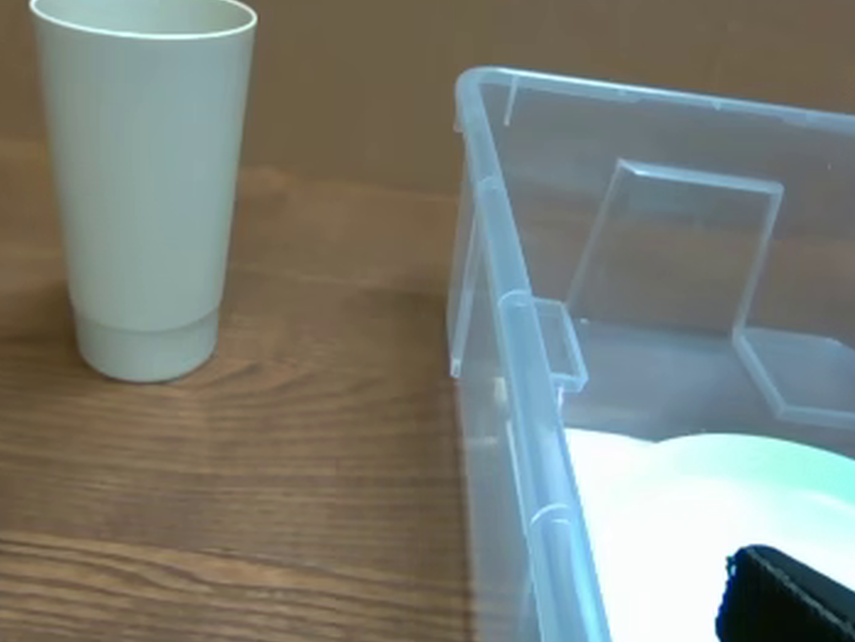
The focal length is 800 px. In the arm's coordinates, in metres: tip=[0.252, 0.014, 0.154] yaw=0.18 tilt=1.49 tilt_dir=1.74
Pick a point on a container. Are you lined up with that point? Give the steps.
Container: at (714, 260)
Going straight down, the gripper lands: below the picture
Gap right in the picture ~ 0.228 m
Gap up in the picture ~ 0.328 m
Picture right, in the arm's axes = (cos(yaw), sin(yaw)) = (cos(0.18), sin(0.18)) = (0.984, 0.179)
Picture up, in the arm's axes = (-sin(yaw), cos(yaw)) = (-0.179, 0.984)
Move = gap right * picture right + gap up * picture up = 0.228 * (0.984, 0.179) + 0.328 * (-0.179, 0.984) = (0.166, 0.364) m
Goal = tip + move = (0.252, 0.014) + (0.166, 0.364) = (0.418, 0.378) m
Distance to move = sqrt(0.166**2 + 0.364**2) = 0.400 m
Lined up (within 0.02 m)? 0.400 >= 0.02, so no
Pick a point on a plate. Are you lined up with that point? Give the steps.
Plate: at (719, 493)
Going straight down, the gripper lands: below the picture
Gap right in the picture ~ 0.172 m
Gap up in the picture ~ 0.167 m
Picture right, in the arm's axes = (cos(yaw), sin(yaw)) = (cos(0.18), sin(0.18)) = (0.984, 0.179)
Picture up, in the arm's axes = (-sin(yaw), cos(yaw)) = (-0.179, 0.984)
Move = gap right * picture right + gap up * picture up = 0.172 * (0.984, 0.179) + 0.167 * (-0.179, 0.984) = (0.139, 0.195) m
Goal = tip + move = (0.252, 0.014) + (0.139, 0.195) = (0.391, 0.209) m
Distance to move = sqrt(0.139**2 + 0.195**2) = 0.239 m
Lined up (within 0.02 m)? 0.239 >= 0.02, so no
